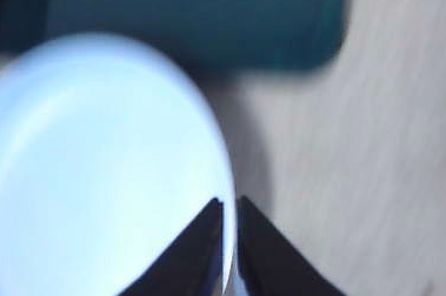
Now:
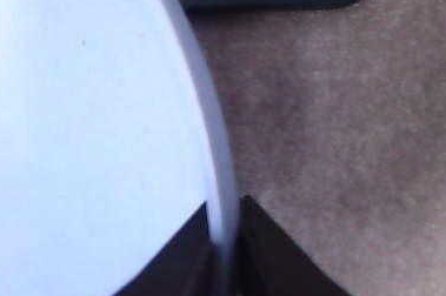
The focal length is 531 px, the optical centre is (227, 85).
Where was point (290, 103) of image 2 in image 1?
[256, 156]
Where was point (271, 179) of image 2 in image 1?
hidden
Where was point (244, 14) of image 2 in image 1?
[219, 75]
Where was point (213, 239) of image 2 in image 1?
on the gripper
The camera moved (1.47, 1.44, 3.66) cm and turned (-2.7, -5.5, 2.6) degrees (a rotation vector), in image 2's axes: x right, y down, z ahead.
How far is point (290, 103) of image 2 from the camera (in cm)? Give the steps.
In image 1: (256, 156)
Lens distortion: small
Corrected for the turn = (256, 156) rotated by (2.7, 5.5, -2.6) degrees = (310, 129)
Disparity in y = 129 − 103 = 26 px
Pixels from centre = 129 − 85 = 44 px
Depth = (focal length × move down − pixels from centre × move ahead) ÷ disparity = (531 × 1.44 − 44 × 3.66) ÷ 26 = (764.64 − 161.04) ÷ 26 = 603.6 ÷ 26 = 23.2 cm
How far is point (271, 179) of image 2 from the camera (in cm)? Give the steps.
In image 1: hidden, so can't triangulate
Depth by eye ≈ 22.9 cm
